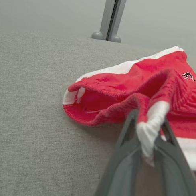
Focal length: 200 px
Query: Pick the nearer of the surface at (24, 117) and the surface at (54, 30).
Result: The surface at (24, 117), I think.
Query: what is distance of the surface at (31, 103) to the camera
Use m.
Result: I'd estimate 0.255 m.
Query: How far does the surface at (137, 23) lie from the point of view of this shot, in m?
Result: Estimated at 0.752 m.
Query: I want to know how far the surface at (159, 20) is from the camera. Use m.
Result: The surface at (159, 20) sits about 0.747 m away.
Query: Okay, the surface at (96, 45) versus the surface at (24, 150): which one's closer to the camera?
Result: The surface at (24, 150), I think.
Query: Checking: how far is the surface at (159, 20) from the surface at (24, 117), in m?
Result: Somewhere around 0.685 m.
